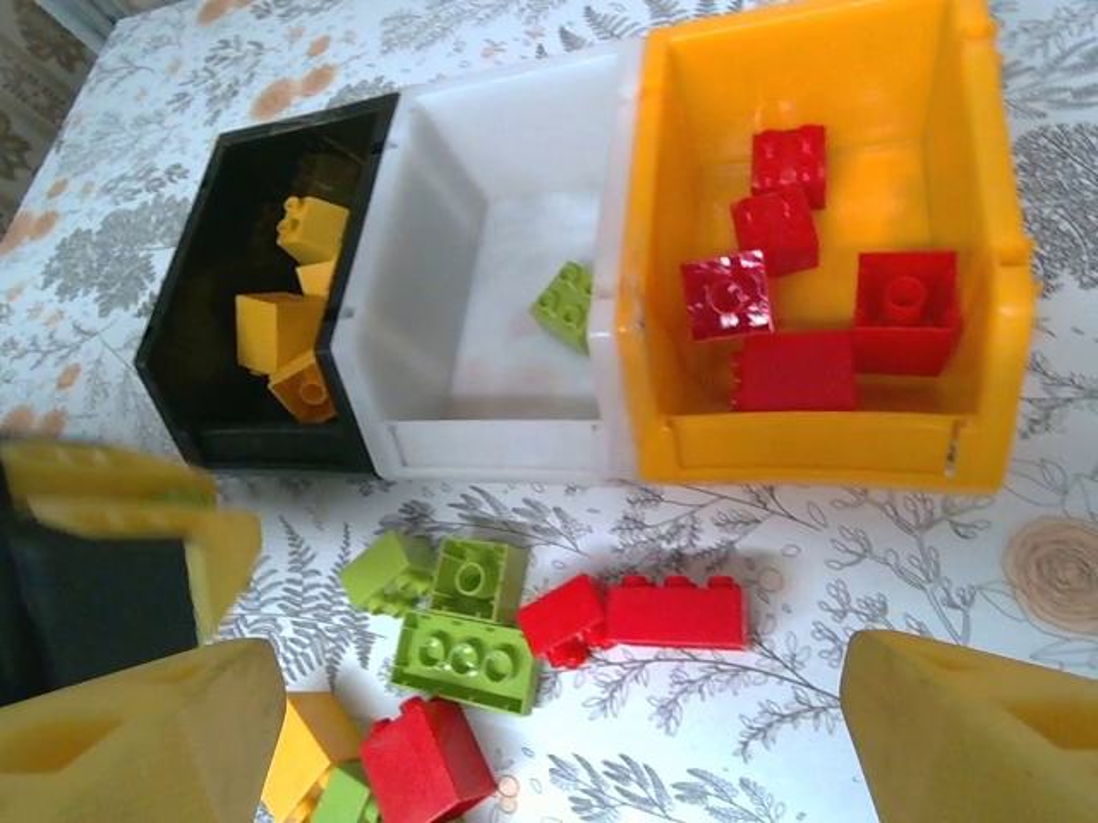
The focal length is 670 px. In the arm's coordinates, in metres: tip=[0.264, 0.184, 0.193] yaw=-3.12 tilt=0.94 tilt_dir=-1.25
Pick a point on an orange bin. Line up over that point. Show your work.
Orange bin: pixel (807, 455)
Spot straight below the gripper: (742, 701)
Error right in the image ≈ 0.038 m
Error up in the image ≈ 0.076 m
Image right, in the arm's axes = (cos(yaw), sin(yaw)) = (cos(-3.12), sin(-3.12)) = (-1.000, -0.022)
Image up, in the arm's axes = (-sin(yaw), cos(yaw)) = (0.022, -1.000)
Move = error right · image right + error up · image up = 0.038 · (-1.000, -0.022) + 0.076 · (0.022, -1.000) = (-0.036, -0.077) m
Goal = tip + move = (0.264, 0.184) + (-0.036, -0.077) = (0.228, 0.107) m
Length of the move = √((-0.036)² + (-0.077)²) = 0.085 m
Already lined up (within 0.02 m)? 0.085 ≥ 0.02, so no
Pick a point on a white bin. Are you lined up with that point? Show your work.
White bin: pixel (489, 450)
Spot straight below the gripper: (742, 701)
Error right in the image ≈ -0.083 m
Error up in the image ≈ 0.097 m
Image right, in the arm's axes = (cos(yaw), sin(yaw)) = (cos(-3.12), sin(-3.12)) = (-1.000, -0.022)
Image up, in the arm's axes = (-sin(yaw), cos(yaw)) = (0.022, -1.000)
Move = error right · image right + error up · image up = -0.083 · (-1.000, -0.022) + 0.097 · (0.022, -1.000) = (0.085, -0.095) m
Goal = tip + move = (0.264, 0.184) + (0.085, -0.095) = (0.349, 0.089) m
Length of the move = √(0.085² + (-0.095)²) = 0.127 m
Lined up (within 0.02 m)? 0.127 ≥ 0.02, so no
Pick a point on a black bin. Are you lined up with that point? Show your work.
Black bin: pixel (189, 343)
Spot straight below the gripper: (742, 701)
Error right in the image ≈ -0.242 m
Error up in the image ≈ 0.172 m
Image right, in the arm's axes = (cos(yaw), sin(yaw)) = (cos(-3.12), sin(-3.12)) = (-1.000, -0.022)
Image up, in the arm's axes = (-sin(yaw), cos(yaw)) = (0.022, -1.000)
Move = error right · image right + error up · image up = -0.242 · (-1.000, -0.022) + 0.172 · (0.022, -1.000) = (0.246, -0.167) m
Goal = tip + move = (0.264, 0.184) + (0.246, -0.167) = (0.510, 0.017) m
Length of the move = √(0.246² + (-0.167)²) = 0.297 m
Lined up (within 0.02 m)? 0.297 ≥ 0.02, so no
